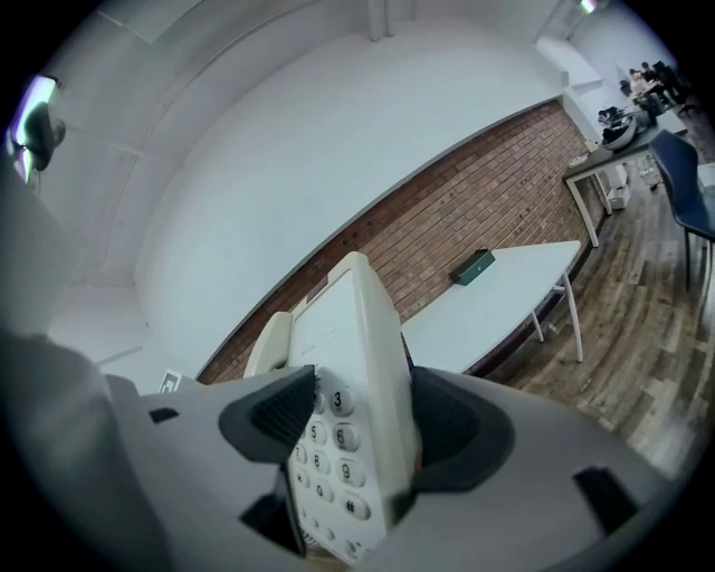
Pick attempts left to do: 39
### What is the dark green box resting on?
A white table

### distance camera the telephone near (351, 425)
71 millimetres

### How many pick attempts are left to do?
39 pick attempts

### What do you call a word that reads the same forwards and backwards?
A word that reads the same in both directions is called a palindrome.

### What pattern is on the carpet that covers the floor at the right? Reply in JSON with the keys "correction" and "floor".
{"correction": "There is no carpet there", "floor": "wood-look planks"}

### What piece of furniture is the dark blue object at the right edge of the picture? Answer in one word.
Chair

